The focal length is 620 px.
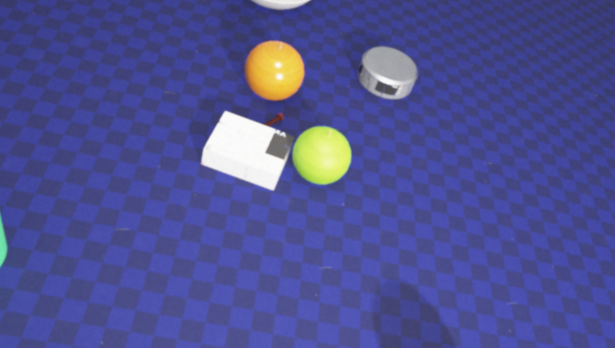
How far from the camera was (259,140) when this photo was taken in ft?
2.434

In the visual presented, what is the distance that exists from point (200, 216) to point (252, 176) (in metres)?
0.080

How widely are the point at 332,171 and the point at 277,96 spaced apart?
149 mm

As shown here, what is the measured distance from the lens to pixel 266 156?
0.728m

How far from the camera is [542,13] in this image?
1.173 m

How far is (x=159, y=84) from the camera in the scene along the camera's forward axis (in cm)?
80.7

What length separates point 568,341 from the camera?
2.262 feet

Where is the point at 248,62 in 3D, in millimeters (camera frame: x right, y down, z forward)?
(-76, -144, 800)

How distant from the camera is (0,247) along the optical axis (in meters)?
0.585

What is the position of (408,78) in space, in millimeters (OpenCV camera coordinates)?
(144, -136, 880)

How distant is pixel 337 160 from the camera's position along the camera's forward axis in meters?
0.716

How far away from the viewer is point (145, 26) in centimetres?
87.7

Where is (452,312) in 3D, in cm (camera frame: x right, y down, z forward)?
(16.0, 15.3, 67.9)

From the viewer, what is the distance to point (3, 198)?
645 millimetres
